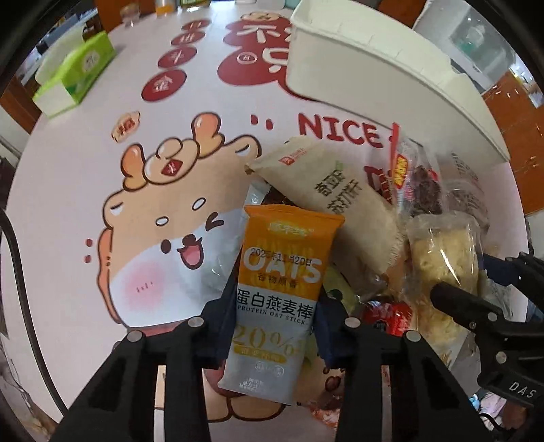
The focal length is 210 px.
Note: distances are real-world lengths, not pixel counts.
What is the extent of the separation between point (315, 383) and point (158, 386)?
0.124 meters

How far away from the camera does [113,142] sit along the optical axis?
0.491ft

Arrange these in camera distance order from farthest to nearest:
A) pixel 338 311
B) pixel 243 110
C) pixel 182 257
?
pixel 243 110
pixel 182 257
pixel 338 311

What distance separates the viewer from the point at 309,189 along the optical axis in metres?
0.127

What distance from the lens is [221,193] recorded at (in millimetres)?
150

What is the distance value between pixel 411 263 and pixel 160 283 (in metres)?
0.175

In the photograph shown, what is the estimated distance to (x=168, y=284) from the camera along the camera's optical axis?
0.133 meters

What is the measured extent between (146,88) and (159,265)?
20.0 centimetres

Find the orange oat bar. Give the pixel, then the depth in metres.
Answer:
(277,292), 0.096 metres

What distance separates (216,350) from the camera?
66 millimetres

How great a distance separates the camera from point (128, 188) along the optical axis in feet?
0.469

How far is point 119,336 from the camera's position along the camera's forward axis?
4.64 inches

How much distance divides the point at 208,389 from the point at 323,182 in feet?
0.564

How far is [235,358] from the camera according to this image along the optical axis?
0.093 meters

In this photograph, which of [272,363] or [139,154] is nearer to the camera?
[272,363]

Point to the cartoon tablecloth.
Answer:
(85,203)

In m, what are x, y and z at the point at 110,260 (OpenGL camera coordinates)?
(-0.128, -0.024, -0.130)

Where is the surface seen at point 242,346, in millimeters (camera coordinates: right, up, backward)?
(-14, -59, -94)

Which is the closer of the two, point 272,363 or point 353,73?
point 272,363
